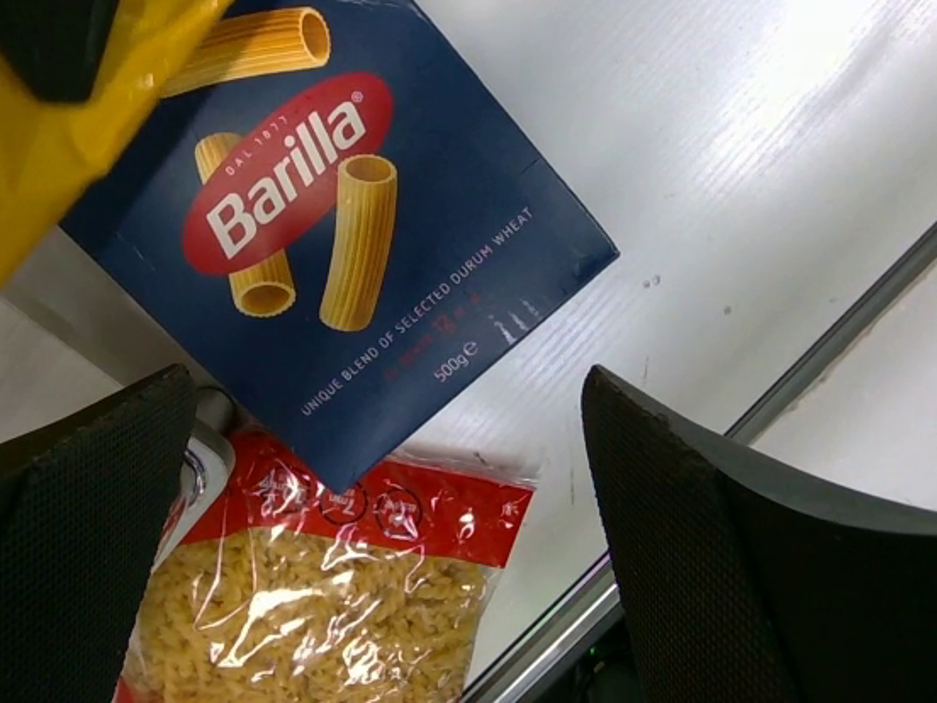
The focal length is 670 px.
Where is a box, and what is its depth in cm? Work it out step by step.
Location: (379, 235)
Opposite edges: (171, 335), (474, 76)
Size in pixels = √((474 - 171)² + (335 - 76)²) = 399 px
Real size ≈ 13.5 cm
Distance = focal length × real size / size in pixels = 670 × 13.5 / 399 = 22.7 cm
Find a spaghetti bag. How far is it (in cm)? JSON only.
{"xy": [302, 591], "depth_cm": 30.2}
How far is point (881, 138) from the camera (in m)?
0.30
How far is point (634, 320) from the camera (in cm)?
31.6
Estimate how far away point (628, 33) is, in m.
0.29
